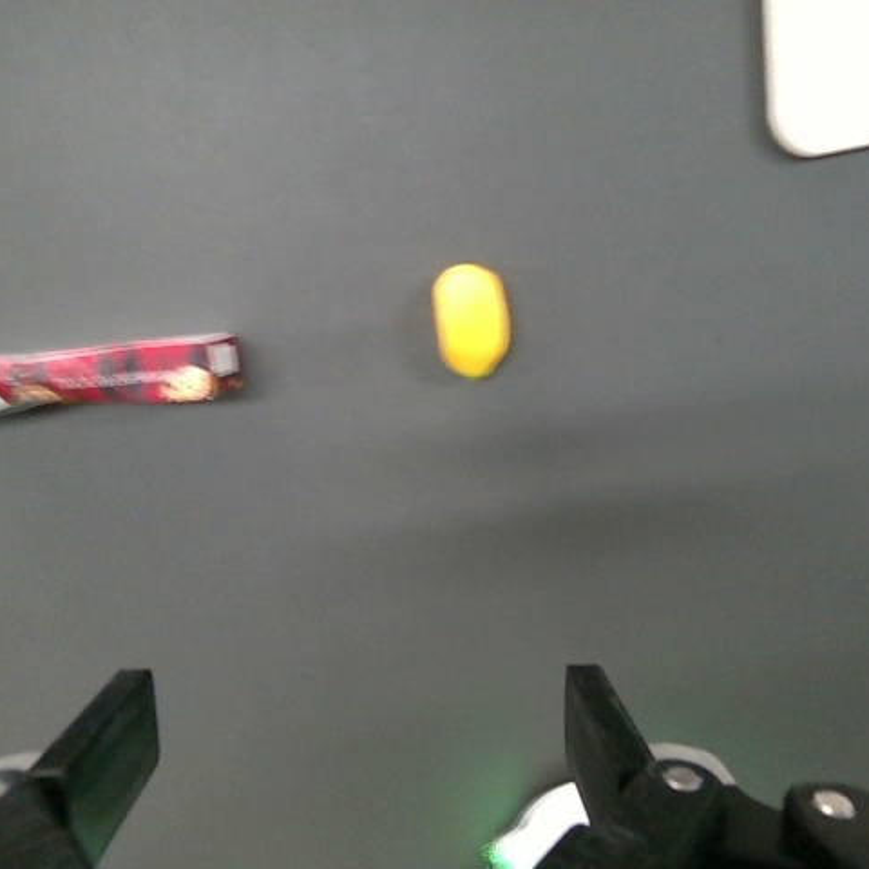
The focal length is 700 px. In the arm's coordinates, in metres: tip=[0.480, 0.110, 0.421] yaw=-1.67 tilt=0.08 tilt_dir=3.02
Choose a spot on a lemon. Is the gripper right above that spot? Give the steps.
Lemon: pixel (471, 323)
Going straight down, the gripper lands at: (389, 387)
Offset right in the image ≈ 0.062 m
Offset up in the image ≈ 0.051 m
Image right, in the arm's axes = (cos(yaw), sin(yaw)) = (cos(-1.67), sin(-1.67)) = (-0.099, -0.995)
Image up, in the arm's axes = (-sin(yaw), cos(yaw)) = (0.995, -0.099)
Move = offset right * image right + offset up * image up = 0.062 * (-0.099, -0.995) + 0.051 * (0.995, -0.099) = (0.045, -0.067) m
Goal = tip + move = (0.480, 0.110) + (0.045, -0.067) = (0.525, 0.043) m
Length of the move = sqrt(0.045^2 + (-0.067)^2) = 0.081 m
Lined up (within 0.02 m)? 0.081 >= 0.02, so no
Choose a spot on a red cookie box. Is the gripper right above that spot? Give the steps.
Red cookie box: pixel (55, 377)
Going straight down, the gripper lands at: (389, 387)
Offset right in the image ≈ -0.248 m
Offset up in the image ≈ 0.017 m
Image right, in the arm's axes = (cos(yaw), sin(yaw)) = (cos(-1.67), sin(-1.67)) = (-0.099, -0.995)
Image up, in the arm's axes = (-sin(yaw), cos(yaw)) = (0.995, -0.099)
Move = offset right * image right + offset up * image up = -0.248 * (-0.099, -0.995) + 0.017 * (0.995, -0.099) = (0.041, 0.245) m
Goal = tip + move = (0.480, 0.110) + (0.041, 0.245) = (0.521, 0.355) m
Length of the move = sqrt(0.041^2 + 0.245^2) = 0.248 m
Lined up (within 0.02 m)? 0.248 >= 0.02, so no
